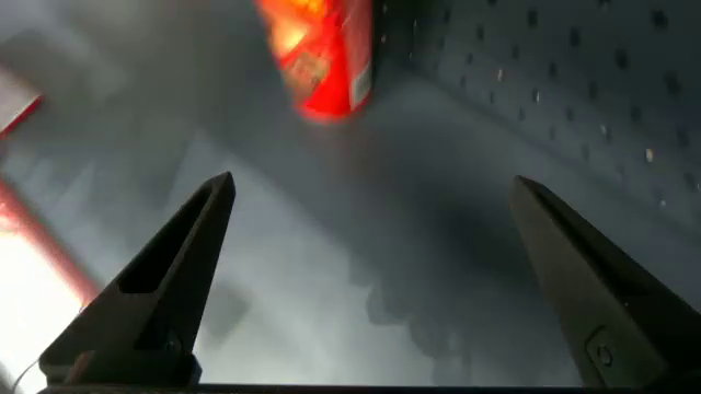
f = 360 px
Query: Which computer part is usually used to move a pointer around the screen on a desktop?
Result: A mouse
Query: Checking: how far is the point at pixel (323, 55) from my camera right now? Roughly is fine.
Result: About 228 mm
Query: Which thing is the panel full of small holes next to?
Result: The panel is next to the red container.
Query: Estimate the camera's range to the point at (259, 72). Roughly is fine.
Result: About 333 mm
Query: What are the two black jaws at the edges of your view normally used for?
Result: Gripping and holding objects
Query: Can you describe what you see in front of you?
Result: I see a smooth grey surface with soft reflections, and my two dark gripper jaws reaching in from the bottom. A blurry red container is at the top beside a grey perforated panel. At the left edge there are partly visible pale objects with red edges.
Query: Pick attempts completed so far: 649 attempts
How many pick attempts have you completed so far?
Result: I have completed 649 pick attempts so far.
